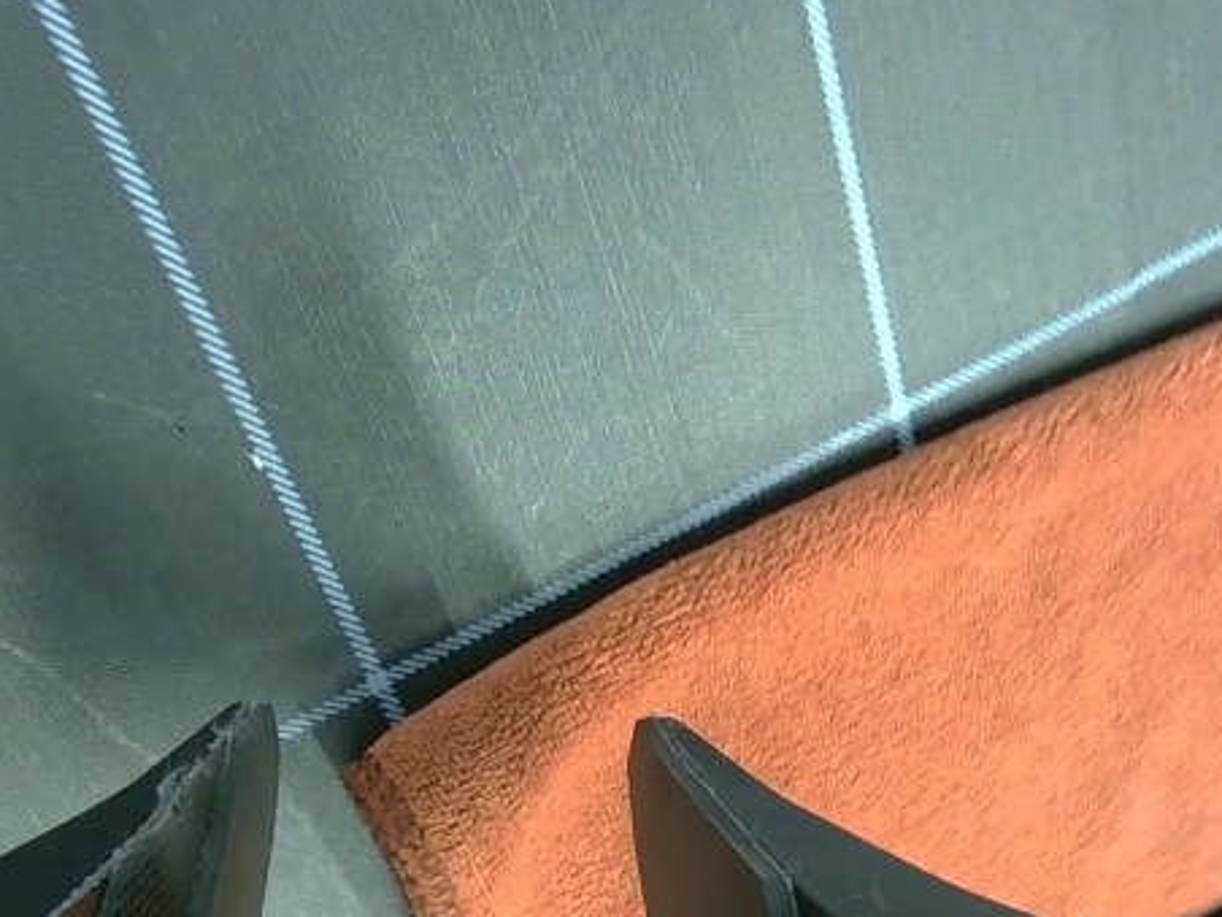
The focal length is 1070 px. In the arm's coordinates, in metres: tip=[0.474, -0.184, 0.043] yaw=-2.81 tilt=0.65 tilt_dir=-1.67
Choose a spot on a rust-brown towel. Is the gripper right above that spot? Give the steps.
Rust-brown towel: at (1034, 653)
Spot straight below the gripper: (400, 660)
Error right in the picture ≈ 0.137 m
Error up in the picture ≈ -0.013 m
Picture right, in the arm's axes = (cos(yaw), sin(yaw)) = (cos(-2.81), sin(-2.81)) = (-0.946, -0.326)
Picture up, in the arm's axes = (-sin(yaw), cos(yaw)) = (0.326, -0.946)
Move = error right × picture right + error up × picture up = 0.137 × (-0.946, -0.326) + (-0.013) × (0.326, -0.946) = (-0.134, -0.032) m
Target = tip + move = (0.474, -0.184) + (-0.134, -0.032) = (0.340, -0.216) m
Length of the move = √((-0.134)² + (-0.032)²) = 0.138 m
Lined up (within 0.02 m)? 0.138 ≥ 0.02, so no
